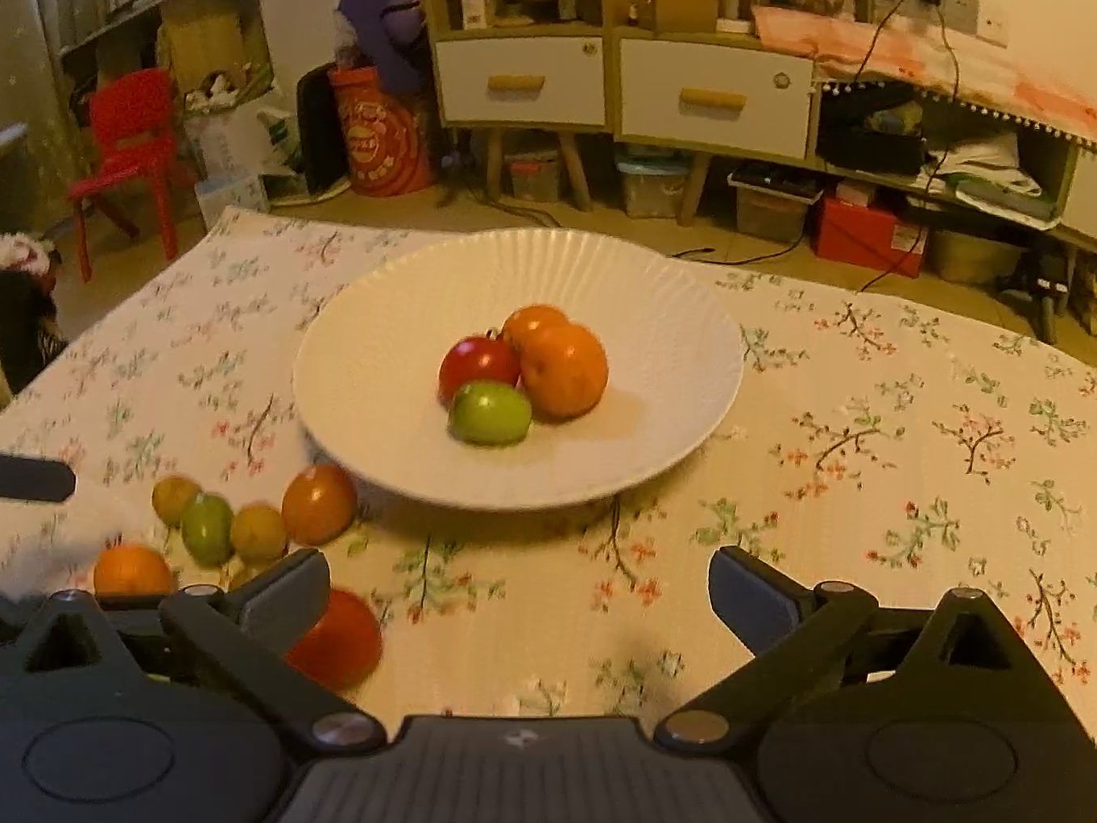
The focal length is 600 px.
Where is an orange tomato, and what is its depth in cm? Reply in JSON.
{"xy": [565, 365], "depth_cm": 26.1}
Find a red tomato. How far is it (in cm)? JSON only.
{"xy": [481, 358], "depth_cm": 27.4}
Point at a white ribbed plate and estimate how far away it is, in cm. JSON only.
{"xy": [373, 351], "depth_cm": 30.1}
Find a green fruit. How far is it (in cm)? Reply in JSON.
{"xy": [490, 413], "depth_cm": 25.2}
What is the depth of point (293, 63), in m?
1.50
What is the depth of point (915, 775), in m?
0.04
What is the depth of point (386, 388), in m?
0.29
